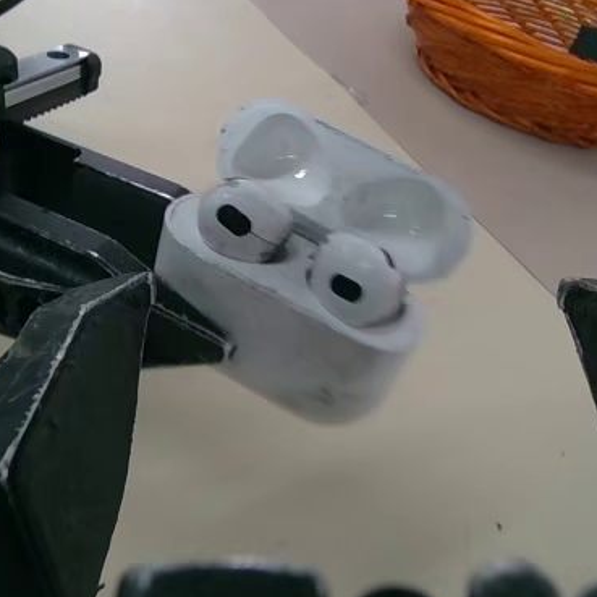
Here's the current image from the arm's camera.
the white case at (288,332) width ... 5.0 cm.
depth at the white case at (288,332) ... 11.3 cm.
